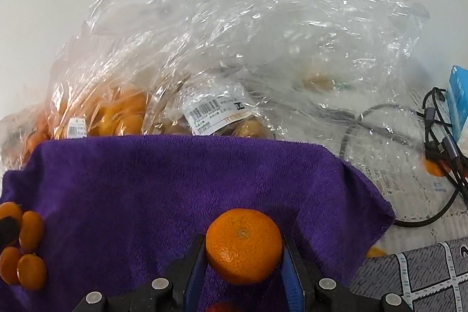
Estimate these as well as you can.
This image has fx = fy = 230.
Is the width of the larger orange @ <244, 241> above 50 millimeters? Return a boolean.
false
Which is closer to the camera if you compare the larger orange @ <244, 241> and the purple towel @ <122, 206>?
the larger orange
